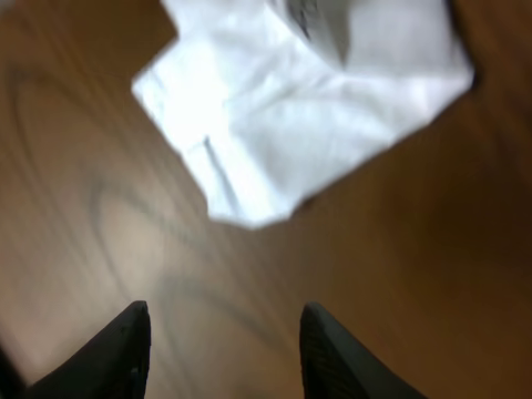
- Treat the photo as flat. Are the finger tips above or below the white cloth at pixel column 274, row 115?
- Below.
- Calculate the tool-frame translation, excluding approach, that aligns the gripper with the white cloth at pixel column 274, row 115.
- Right: 3.2cm, up: 2.2cm.
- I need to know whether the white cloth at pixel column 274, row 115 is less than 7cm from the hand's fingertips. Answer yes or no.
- No.
